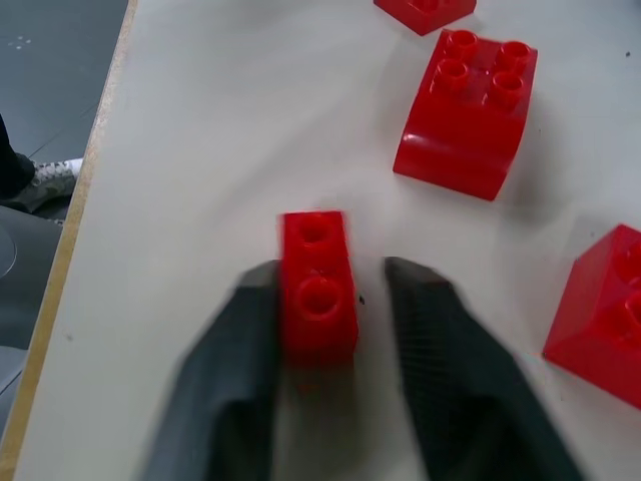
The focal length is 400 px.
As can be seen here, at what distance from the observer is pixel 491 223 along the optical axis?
0.116 meters

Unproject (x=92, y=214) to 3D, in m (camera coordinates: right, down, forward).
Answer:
(-0.068, -0.008, 0.121)

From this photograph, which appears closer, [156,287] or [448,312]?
[448,312]

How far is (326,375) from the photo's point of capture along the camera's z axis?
94 millimetres

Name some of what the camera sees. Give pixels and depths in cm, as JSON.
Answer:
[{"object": "narrow two-stud brick", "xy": [316, 285], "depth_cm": 8.2}]

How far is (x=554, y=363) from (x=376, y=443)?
48mm

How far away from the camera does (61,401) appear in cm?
9.3

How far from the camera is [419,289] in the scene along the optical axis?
8.3cm

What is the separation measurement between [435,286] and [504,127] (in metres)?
0.055

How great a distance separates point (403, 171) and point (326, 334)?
0.066 meters

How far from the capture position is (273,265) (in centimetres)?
9.5

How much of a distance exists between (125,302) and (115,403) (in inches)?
1.01

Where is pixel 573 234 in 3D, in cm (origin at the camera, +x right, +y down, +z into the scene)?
(7.4, -0.1, 11.3)

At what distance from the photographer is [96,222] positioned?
119 millimetres

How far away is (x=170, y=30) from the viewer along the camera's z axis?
0.171 meters

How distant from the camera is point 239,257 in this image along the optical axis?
0.112m

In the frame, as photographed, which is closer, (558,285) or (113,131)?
(558,285)

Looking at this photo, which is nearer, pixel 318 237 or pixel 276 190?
pixel 318 237
